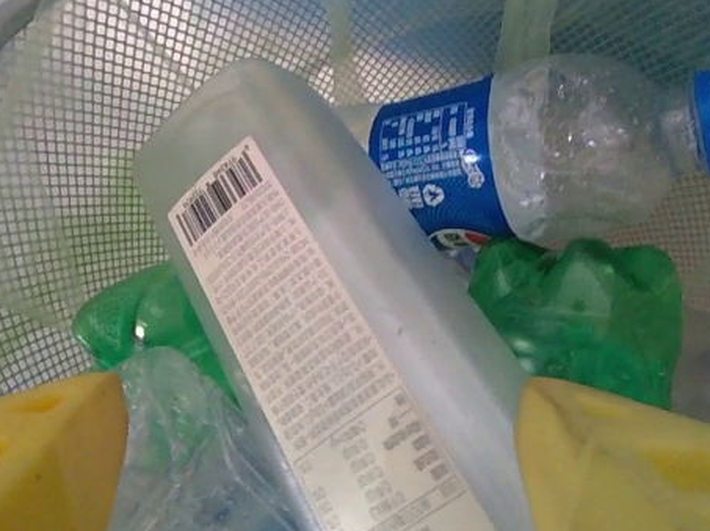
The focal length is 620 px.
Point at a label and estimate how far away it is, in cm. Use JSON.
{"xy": [386, 491], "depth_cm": 12.4}
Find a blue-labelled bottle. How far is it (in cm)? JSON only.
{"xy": [557, 149], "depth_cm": 17.9}
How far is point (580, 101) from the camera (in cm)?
18.1
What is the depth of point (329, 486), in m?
0.131
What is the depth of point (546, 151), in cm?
18.0
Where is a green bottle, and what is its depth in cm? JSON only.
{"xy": [588, 314], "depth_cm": 15.9}
